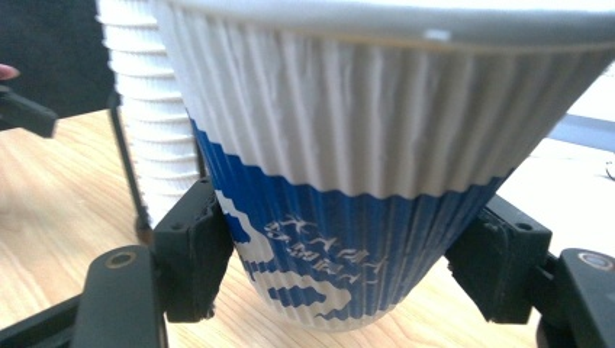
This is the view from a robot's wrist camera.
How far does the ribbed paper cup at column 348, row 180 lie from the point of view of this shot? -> Roughly 49 mm.
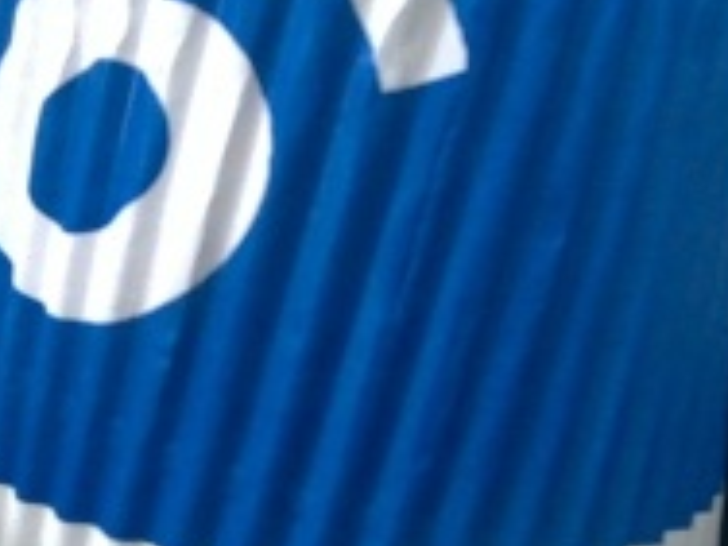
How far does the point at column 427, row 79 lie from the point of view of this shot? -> Roughly 53 mm.
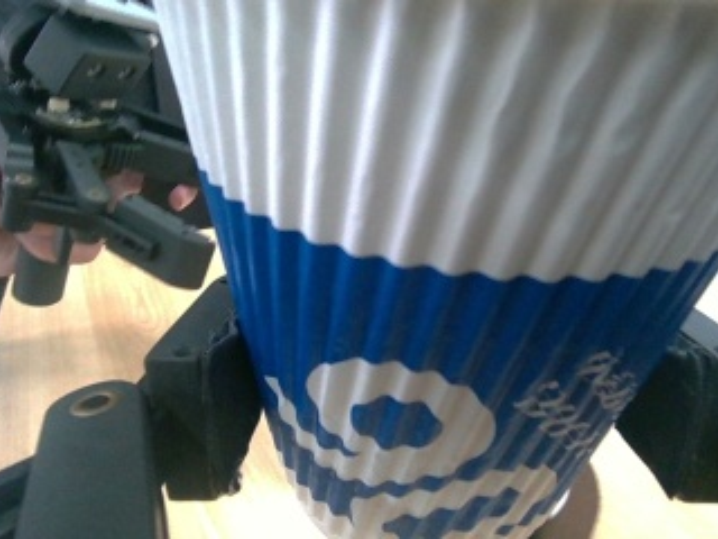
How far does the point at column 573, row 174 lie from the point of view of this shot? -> Roughly 39 mm.
